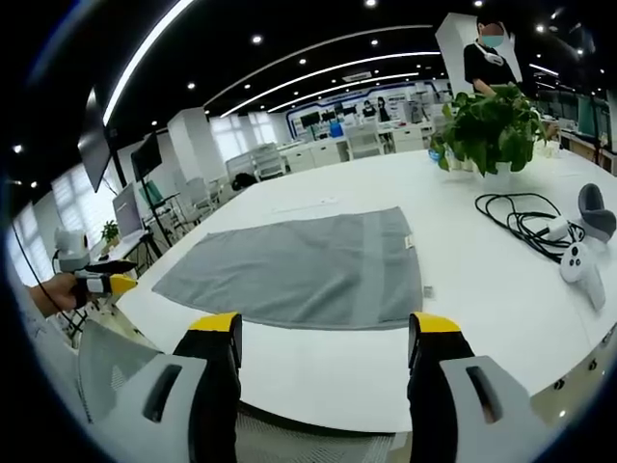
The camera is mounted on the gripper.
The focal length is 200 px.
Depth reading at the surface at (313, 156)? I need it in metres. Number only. 2.87
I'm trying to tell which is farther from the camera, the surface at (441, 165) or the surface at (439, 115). surface at (439, 115)
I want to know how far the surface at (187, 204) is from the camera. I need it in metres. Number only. 3.26
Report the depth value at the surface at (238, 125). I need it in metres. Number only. 5.58
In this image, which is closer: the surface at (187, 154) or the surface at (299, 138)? surface at (187, 154)
